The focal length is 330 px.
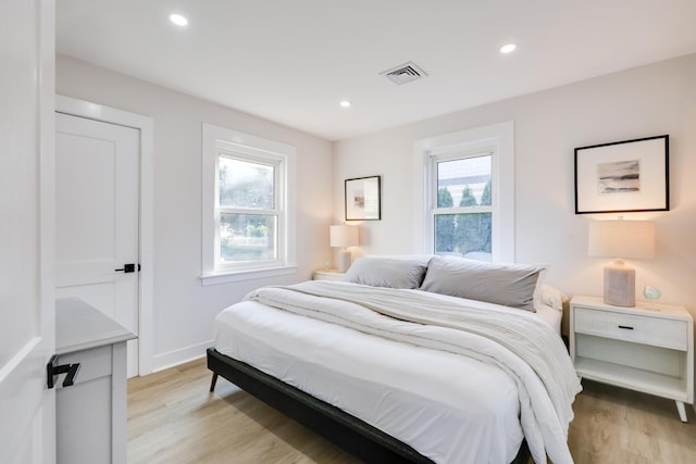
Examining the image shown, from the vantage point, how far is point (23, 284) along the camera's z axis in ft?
2.13

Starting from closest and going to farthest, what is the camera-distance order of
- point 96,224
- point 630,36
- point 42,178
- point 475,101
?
point 42,178, point 630,36, point 96,224, point 475,101

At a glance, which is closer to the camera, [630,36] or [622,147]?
[630,36]

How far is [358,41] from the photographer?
7.01 ft

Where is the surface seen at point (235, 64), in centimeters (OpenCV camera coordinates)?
(-84, -125, 244)

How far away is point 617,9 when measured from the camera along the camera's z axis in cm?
182

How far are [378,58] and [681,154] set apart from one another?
7.38ft

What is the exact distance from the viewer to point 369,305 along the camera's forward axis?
202 centimetres

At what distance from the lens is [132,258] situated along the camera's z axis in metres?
2.66

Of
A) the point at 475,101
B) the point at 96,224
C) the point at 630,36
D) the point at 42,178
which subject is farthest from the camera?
the point at 475,101

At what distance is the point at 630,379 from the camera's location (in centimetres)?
223

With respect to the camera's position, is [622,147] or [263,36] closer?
[263,36]

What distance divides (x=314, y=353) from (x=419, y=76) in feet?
7.27

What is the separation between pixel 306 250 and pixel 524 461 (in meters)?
3.14

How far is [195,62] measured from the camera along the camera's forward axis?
2404mm

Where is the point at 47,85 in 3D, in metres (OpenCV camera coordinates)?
(-0.72, -0.35, 0.78)

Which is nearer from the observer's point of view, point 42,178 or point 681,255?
point 42,178

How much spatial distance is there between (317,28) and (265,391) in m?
2.22

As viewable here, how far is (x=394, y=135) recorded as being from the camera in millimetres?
3863

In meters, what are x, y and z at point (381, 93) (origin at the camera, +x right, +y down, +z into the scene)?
(0.30, -1.25, 2.95)

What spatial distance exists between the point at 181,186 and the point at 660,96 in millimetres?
3888

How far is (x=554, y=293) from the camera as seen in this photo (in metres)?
2.53

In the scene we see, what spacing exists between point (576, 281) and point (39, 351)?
3.25 metres
